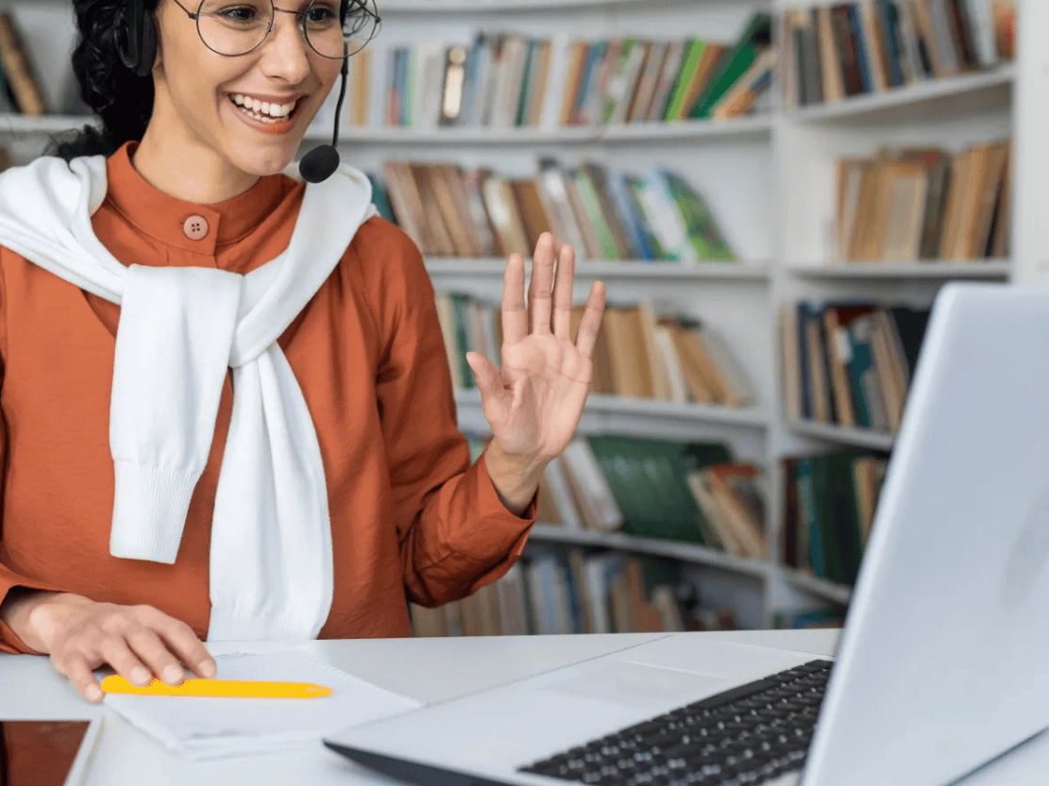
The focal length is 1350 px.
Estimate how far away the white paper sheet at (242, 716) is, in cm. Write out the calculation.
Edge pixels: (127, 720), (394, 692)
True size: about 16.7 cm
Apparent size = sqrt((394 - 127)^2 + (720 - 692)^2) = 268 px
Distance from the camera = focal length * true size / apparent size = 1350 * 16.7 / 268 = 84.1 cm
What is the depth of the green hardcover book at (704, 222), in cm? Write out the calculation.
Edge pixels: (667, 170), (720, 261)
True size: about 27.6 cm
Apparent size = sqrt((720 - 667)^2 + (261 - 170)^2) = 105 px
Distance from the camera = focal length * true size / apparent size = 1350 * 27.6 / 105 = 354.9 cm
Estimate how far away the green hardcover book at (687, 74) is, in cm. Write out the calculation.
Edge pixels: (698, 38), (669, 121)
True size: about 23.0 cm
Apparent size = sqrt((698 - 669)^2 + (121 - 38)^2) = 88 px
Distance from the camera = focal length * true size / apparent size = 1350 * 23.0 / 88 = 352.8 cm
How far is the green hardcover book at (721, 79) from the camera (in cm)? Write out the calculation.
Edge pixels: (755, 41), (694, 118)
True size: about 25.0 cm
Apparent size = sqrt((755 - 694)^2 + (118 - 41)^2) = 98 px
Distance from the camera = focal length * true size / apparent size = 1350 * 25.0 / 98 = 344.4 cm
